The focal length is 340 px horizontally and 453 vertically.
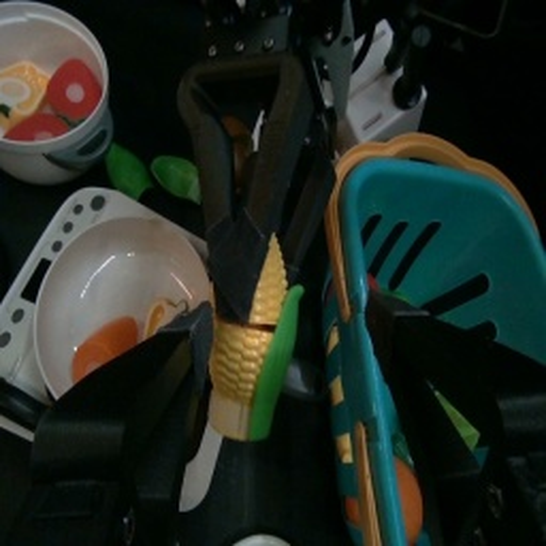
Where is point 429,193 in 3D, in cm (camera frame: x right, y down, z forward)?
(12.5, -4.9, 26.5)

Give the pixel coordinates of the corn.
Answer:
(252,320)

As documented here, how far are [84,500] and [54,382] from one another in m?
0.17

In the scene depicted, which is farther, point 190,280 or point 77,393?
point 190,280

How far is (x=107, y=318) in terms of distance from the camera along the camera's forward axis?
9.44 inches

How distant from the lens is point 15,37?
29.2cm

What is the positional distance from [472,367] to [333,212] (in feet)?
0.48

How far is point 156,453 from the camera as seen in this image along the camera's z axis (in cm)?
10.7

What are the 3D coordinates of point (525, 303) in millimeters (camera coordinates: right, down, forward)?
(202, 18, 264)

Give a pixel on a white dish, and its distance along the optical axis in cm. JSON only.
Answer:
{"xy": [107, 278], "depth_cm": 24.8}

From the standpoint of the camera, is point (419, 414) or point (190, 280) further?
point (190, 280)

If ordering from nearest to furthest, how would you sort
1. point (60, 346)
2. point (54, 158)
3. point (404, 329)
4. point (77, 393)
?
point (77, 393)
point (404, 329)
point (60, 346)
point (54, 158)

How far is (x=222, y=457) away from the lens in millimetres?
276

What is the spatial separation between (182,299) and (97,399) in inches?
6.65

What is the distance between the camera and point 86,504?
6.8 centimetres

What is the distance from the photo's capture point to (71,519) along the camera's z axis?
0.07 metres

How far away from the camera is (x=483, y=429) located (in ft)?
0.25

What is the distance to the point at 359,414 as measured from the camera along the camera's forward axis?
19.0cm

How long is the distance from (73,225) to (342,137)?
9.06 inches
